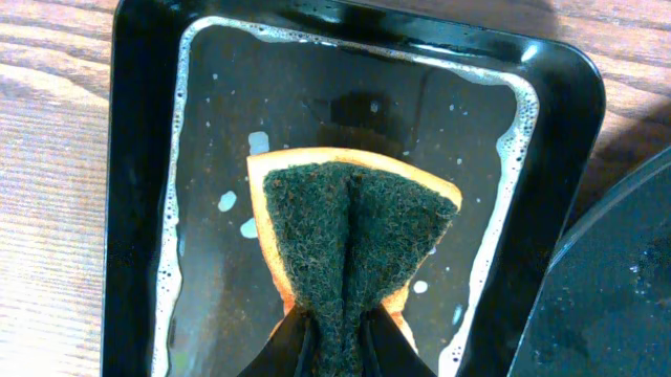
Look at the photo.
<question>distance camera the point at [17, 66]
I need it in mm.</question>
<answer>175 mm</answer>
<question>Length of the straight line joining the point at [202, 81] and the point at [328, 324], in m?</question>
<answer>0.134 m</answer>
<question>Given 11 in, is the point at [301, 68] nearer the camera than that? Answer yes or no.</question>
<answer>yes</answer>
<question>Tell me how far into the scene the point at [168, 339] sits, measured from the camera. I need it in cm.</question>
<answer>19.7 cm</answer>
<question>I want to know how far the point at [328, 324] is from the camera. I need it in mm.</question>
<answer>82 mm</answer>
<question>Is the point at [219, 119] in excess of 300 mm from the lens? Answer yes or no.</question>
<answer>no</answer>
